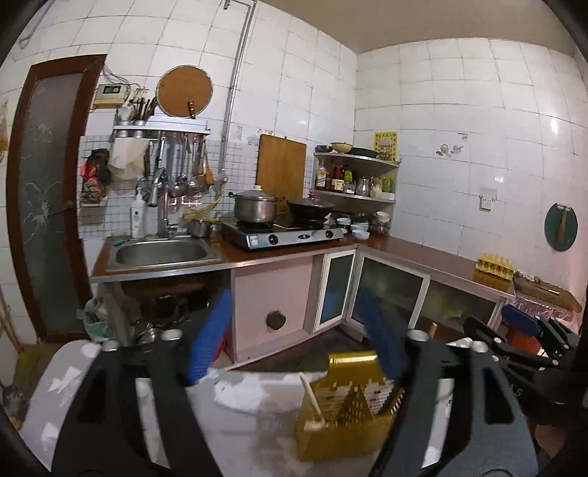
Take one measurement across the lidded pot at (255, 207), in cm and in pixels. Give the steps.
Actual size ≈ 22.8 cm
Edges: (235, 204), (276, 204)
Size in the image = 276 − 235 = 41 px
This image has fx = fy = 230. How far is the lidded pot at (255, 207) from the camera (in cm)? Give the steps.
Distance from the camera = focal length × actual size ÷ size in the image = 230 × 22.8 ÷ 41 = 127.9 cm
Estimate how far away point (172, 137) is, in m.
1.092
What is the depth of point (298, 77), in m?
1.561
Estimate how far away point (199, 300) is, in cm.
127.1
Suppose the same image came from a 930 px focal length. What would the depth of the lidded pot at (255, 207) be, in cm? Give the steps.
Distance from the camera = focal length × actual size ÷ size in the image = 930 × 22.8 ÷ 41 = 517.2 cm
